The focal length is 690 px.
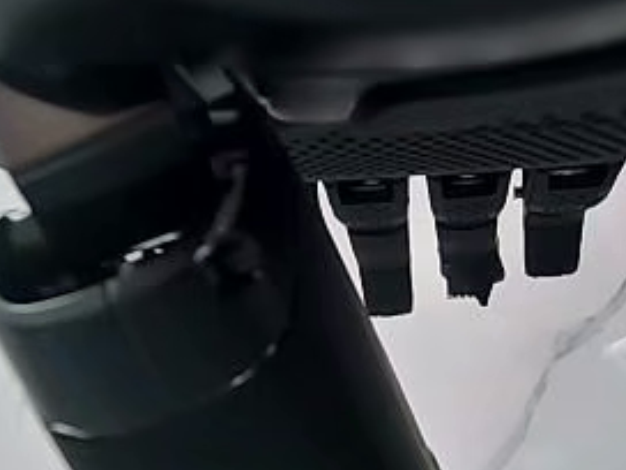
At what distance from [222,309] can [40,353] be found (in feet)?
0.050

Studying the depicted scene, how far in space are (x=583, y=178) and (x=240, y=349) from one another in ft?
0.302

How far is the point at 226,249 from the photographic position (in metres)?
0.058

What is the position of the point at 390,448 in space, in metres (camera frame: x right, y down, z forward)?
(0.008, 0.021, 0.066)

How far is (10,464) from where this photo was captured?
24.72 inches

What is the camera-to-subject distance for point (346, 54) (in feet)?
0.172

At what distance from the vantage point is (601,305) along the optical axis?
487mm

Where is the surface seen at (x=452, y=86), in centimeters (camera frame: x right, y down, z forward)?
(1.1, -1.1, 5.4)

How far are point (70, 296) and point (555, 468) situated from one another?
490 mm

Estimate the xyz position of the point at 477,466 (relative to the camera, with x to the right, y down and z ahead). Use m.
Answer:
(0.124, 0.175, 0.497)

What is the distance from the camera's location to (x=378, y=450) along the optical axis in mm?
65

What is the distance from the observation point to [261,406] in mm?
61

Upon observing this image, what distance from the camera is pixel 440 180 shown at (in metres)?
0.136

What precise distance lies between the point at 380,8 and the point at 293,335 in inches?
1.08

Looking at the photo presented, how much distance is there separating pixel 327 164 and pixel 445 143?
0.013m

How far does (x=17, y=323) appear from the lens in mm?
58

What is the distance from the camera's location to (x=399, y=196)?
0.457 feet

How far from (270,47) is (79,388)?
0.032 m
